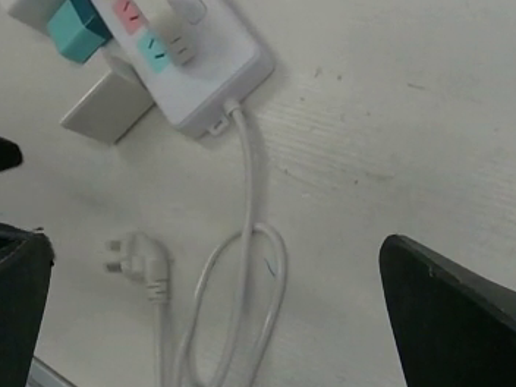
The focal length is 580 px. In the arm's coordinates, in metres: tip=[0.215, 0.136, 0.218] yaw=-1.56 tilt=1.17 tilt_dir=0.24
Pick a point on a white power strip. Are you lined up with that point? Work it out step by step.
White power strip: at (232, 63)
Where the gripper would land if lowered straight down: (395, 286)
Gap right in the picture ≈ -0.086 m
Gap up in the picture ≈ 0.142 m
Picture right, in the arm's axes = (cos(yaw), sin(yaw)) = (cos(-1.56), sin(-1.56)) = (0.011, -1.000)
Picture up, in the arm's axes = (-sin(yaw), cos(yaw)) = (1.000, 0.011)
Move = gap right * picture right + gap up * picture up = -0.086 * (0.011, -1.000) + 0.142 * (1.000, 0.011) = (0.141, 0.088) m
Goal = tip + move = (0.215, 0.136) + (0.141, 0.088) = (0.356, 0.224) m
Length of the move = sqrt(0.141^2 + 0.088^2) = 0.166 m
Lined up (within 0.02 m)? 0.166 >= 0.02, so no
